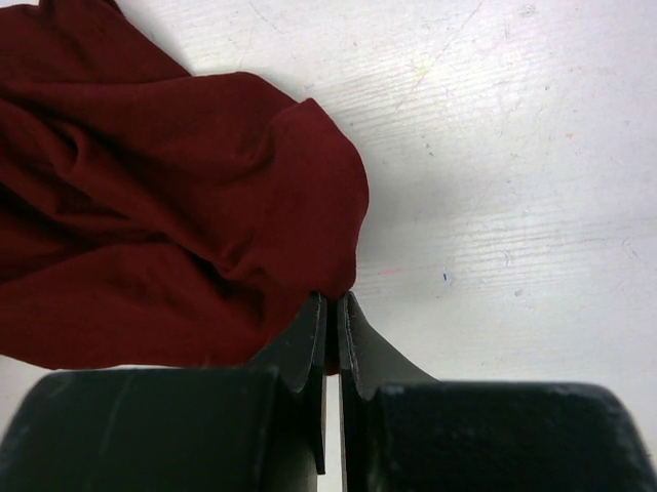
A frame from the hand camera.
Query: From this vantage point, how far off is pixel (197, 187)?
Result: approx. 229 millimeters
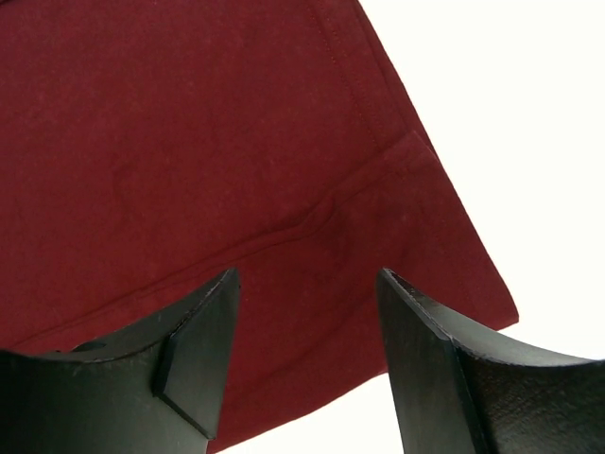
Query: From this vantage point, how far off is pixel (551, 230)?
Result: approx. 202 millimeters
